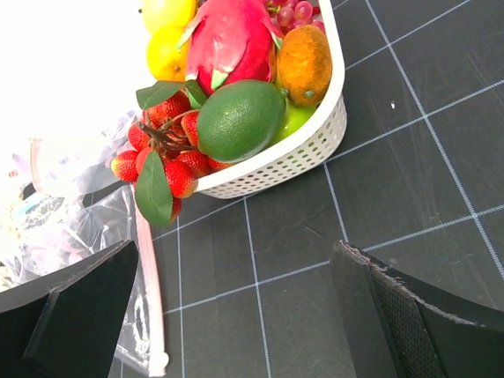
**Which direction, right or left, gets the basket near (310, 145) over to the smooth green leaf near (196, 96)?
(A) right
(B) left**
(B)

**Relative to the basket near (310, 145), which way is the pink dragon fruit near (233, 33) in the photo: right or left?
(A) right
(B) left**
(B)

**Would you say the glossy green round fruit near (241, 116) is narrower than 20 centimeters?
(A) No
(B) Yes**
(B)

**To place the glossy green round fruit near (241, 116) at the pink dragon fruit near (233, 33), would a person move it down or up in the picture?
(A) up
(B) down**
(A)

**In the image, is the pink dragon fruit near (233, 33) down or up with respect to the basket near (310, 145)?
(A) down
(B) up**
(B)

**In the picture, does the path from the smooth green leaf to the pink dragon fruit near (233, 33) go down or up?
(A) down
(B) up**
(B)

